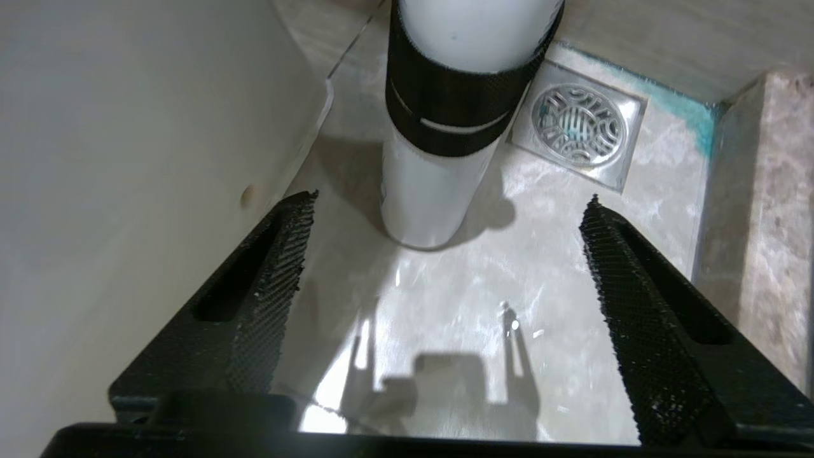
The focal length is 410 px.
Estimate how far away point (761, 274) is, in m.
0.28
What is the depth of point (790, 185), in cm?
30.3
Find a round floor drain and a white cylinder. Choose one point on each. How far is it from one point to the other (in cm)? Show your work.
Round floor drain: pixel (577, 118), depth ≈ 37.3 cm
White cylinder: pixel (430, 182), depth ≈ 20.7 cm
Offset across the image ≈ 16.6 cm
Depth offset = 37.3 - 20.7 = 16.6 cm
Distance = sqrt(offset across the image^2 + depth offset^2) = sqrt(16.6^2 + 16.6^2) = 23.5 cm
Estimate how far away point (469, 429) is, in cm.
27.0
